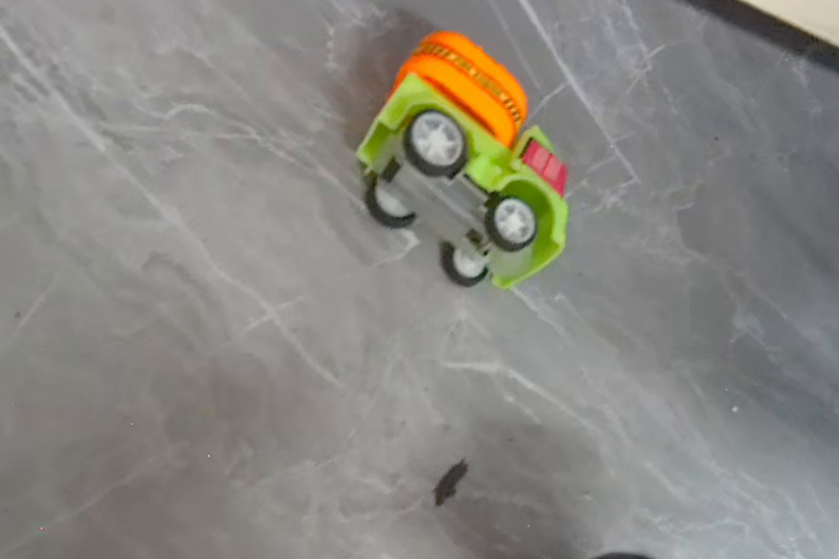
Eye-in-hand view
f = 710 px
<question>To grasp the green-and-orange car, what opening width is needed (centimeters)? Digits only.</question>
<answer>4.6</answer>
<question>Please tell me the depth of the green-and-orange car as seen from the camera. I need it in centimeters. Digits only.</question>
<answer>14.8</answer>
